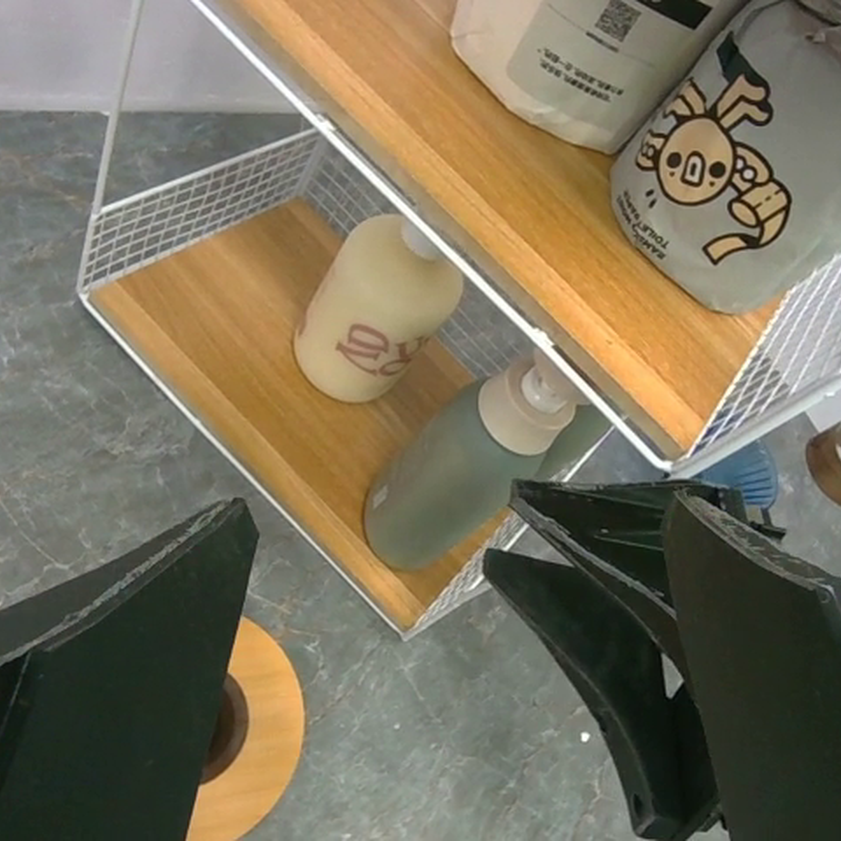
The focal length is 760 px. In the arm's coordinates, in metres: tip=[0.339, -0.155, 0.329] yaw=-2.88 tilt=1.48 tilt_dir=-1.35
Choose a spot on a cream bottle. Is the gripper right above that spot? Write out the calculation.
Cream bottle: pixel (389, 289)
Going straight down, the gripper lands at: (185, 768)
Gap right in the picture ≈ 0.045 m
Gap up in the picture ≈ 0.237 m
Picture right, in the arm's axes = (cos(yaw), sin(yaw)) = (cos(-2.88), sin(-2.88)) = (-0.966, -0.259)
Picture up, in the arm's axes = (-sin(yaw), cos(yaw)) = (0.259, -0.966)
Move = gap right × picture right + gap up × picture up = 0.045 × (-0.966, -0.259) + 0.237 × (0.259, -0.966) = (0.018, -0.241) m
New position = tip + move = (0.339, -0.155) + (0.018, -0.241) = (0.357, -0.396) m
Distance to move = √(0.018² + (-0.241)²) = 0.242 m
Lined up (within 0.02 m)? 0.242 ≥ 0.02, so no
